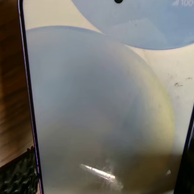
Let me know the depth of the screen at [117, 97]. [centimetres] No need to be exact. Answer in JSON. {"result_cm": 7}
Give me the direct distance from the screen at [117, 97] to the surface at [76, 177]. [centimetres] No need to be exact. Answer in JSON. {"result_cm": 4}
In this picture, how far from the camera is the surface at [174, 149]? [centimetres] No need to be exact. Answer in JSON. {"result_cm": 8}
Is the surface at [21, 138] nearer than 30cm to the camera or not? Answer in JSON. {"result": true}
Report the depth value at the surface at [48, 134]. [centimetres] No need to be exact. Answer in JSON. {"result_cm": 8}
Which one's nearer, the surface at [74, 90] or the surface at [27, 111]? Answer in JSON. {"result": "surface at [74, 90]"}
Let me know the depth of the surface at [38, 124]. [centimetres] No need to be exact. Answer in JSON. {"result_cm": 8}
In this photo, does the surface at [76, 177] lie less than 4cm from the point the shot was taken from? Answer in JSON. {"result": false}
